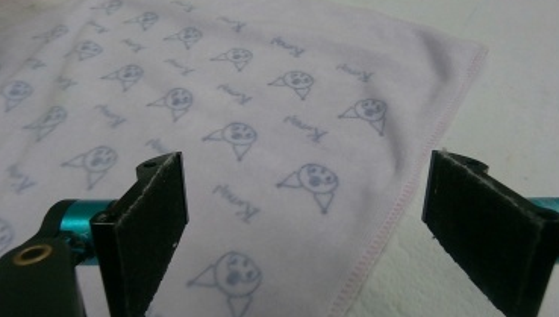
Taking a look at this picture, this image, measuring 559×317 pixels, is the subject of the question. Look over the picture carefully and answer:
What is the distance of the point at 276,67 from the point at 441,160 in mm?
161

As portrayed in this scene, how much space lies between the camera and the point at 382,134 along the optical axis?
7.37 inches

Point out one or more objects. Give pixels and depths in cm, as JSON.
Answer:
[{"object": "towel", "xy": [199, 106], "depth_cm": 20.9}]

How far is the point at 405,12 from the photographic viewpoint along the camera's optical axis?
0.273 meters

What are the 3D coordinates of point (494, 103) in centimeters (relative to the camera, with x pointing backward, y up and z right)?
(-19.9, 3.3, 12.8)

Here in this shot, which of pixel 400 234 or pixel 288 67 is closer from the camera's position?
pixel 400 234

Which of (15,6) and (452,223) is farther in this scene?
(15,6)

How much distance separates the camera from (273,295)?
0.437 feet

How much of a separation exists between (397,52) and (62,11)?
307 mm

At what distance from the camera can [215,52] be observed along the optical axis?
24.9cm

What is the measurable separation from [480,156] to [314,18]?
170 mm

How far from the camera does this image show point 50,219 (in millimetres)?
75

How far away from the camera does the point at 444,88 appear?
21.0 centimetres

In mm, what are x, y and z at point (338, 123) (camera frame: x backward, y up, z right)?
(-194, 20, 34)

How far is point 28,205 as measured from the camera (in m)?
0.166

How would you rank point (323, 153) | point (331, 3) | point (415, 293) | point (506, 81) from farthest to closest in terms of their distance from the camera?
1. point (331, 3)
2. point (506, 81)
3. point (323, 153)
4. point (415, 293)

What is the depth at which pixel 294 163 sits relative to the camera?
177 millimetres

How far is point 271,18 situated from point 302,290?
223 mm
